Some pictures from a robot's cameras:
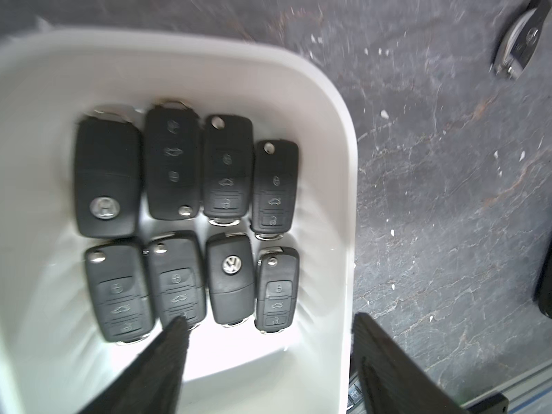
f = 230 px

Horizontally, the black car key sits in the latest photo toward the left.
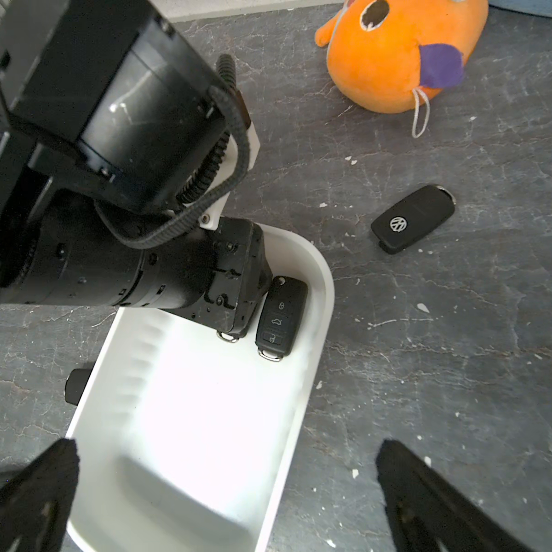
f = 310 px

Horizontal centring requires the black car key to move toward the left.
